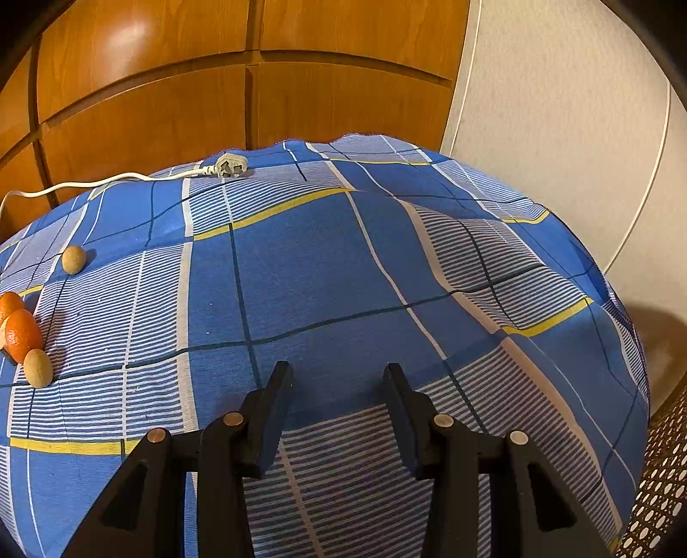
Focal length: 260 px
range to the spot at pixel (368, 289):
6 inches
range to the spot at pixel (462, 419):
4 inches
range to the spot at pixel (204, 256):
7 inches
range to the spot at pixel (318, 83):
12 inches
